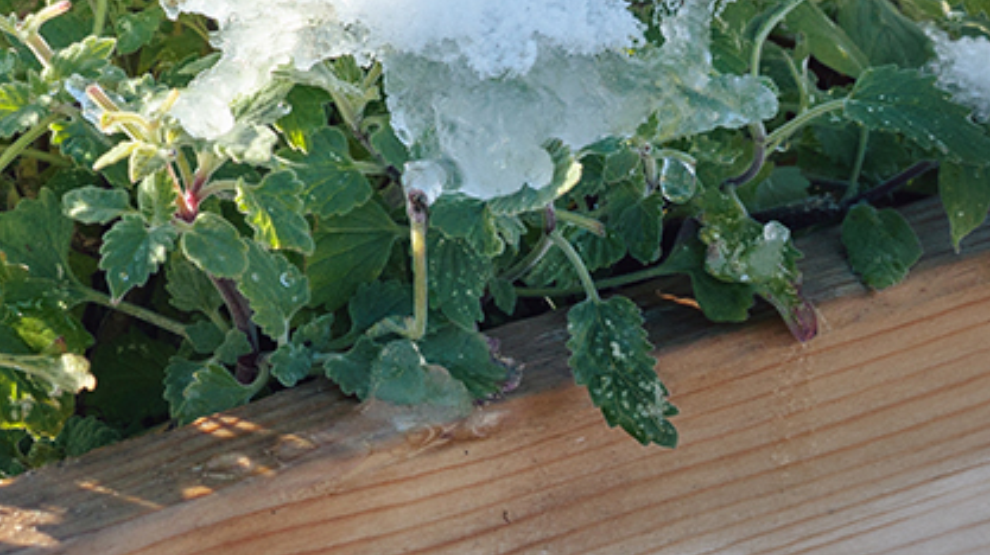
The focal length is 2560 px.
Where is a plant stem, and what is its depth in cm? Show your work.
Location: (419, 264)
Edge pixels: (416, 190), (419, 340)
Size in the image = sqrt((419 - 416)^2 + (340 - 190)^2) = 150 px
Actual size ≈ 3.0 cm
Distance = focal length * actual size / size in the image = 2560 * 3.0 / 150 = 51.2 cm
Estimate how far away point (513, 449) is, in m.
0.520
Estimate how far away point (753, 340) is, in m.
0.539
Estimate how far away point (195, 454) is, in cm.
50.7
